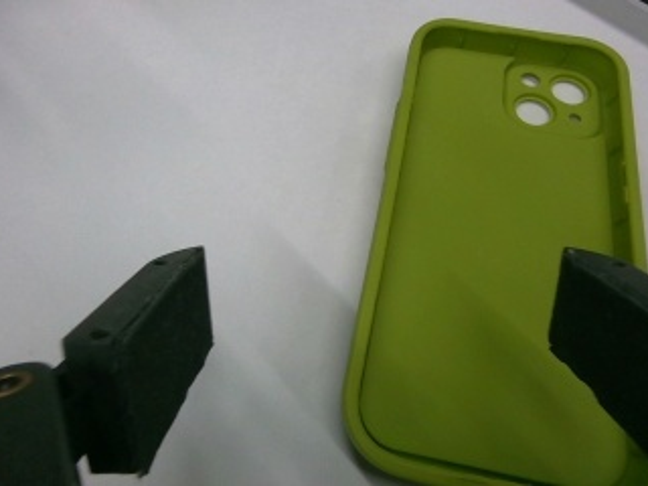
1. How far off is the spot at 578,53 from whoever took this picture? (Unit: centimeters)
15.7 cm
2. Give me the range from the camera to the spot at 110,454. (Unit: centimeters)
6.5 cm
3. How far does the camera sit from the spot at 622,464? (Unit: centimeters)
10.8 cm
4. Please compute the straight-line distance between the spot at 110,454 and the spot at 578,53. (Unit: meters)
0.184 m
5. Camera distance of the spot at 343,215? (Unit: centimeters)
14.2 cm
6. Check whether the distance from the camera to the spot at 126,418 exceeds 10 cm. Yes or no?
no
